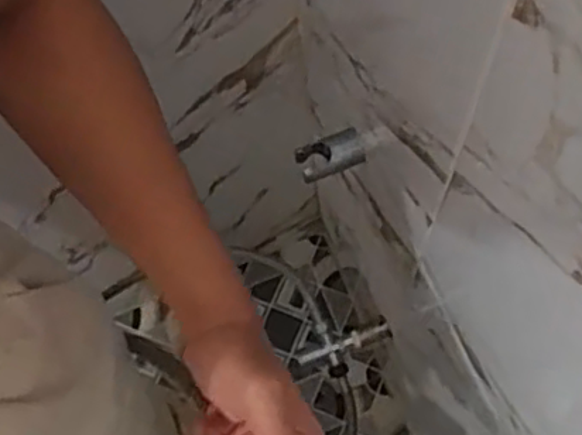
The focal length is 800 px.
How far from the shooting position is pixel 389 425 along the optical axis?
1.203 m

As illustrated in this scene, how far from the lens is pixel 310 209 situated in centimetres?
117.5

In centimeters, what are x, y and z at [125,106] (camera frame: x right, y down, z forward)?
(-8.0, -5.4, 38.9)

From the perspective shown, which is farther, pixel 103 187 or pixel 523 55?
pixel 103 187

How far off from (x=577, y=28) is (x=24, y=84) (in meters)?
0.257

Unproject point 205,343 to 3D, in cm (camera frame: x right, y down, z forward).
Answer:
(-4.2, 6.1, 39.9)

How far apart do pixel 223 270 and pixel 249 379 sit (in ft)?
0.196

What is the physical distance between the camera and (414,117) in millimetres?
465

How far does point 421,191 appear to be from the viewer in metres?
0.524

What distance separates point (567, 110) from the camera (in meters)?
0.271

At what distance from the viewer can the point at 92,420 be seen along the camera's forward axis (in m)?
0.502

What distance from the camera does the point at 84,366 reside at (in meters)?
0.471

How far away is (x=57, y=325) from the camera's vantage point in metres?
0.444

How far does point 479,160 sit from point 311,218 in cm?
83.1

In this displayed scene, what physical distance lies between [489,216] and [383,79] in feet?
0.478

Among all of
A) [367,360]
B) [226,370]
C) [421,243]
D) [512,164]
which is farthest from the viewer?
[367,360]

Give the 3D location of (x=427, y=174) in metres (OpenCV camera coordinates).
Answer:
(0.085, -0.027, 0.493)

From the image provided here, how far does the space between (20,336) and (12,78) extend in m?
0.132

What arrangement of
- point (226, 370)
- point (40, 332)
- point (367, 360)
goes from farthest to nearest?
point (367, 360)
point (40, 332)
point (226, 370)

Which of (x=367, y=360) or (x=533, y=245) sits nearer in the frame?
(x=533, y=245)

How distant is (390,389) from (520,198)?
2.938 ft

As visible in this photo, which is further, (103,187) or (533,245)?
(103,187)

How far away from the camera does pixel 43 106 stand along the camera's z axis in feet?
1.275
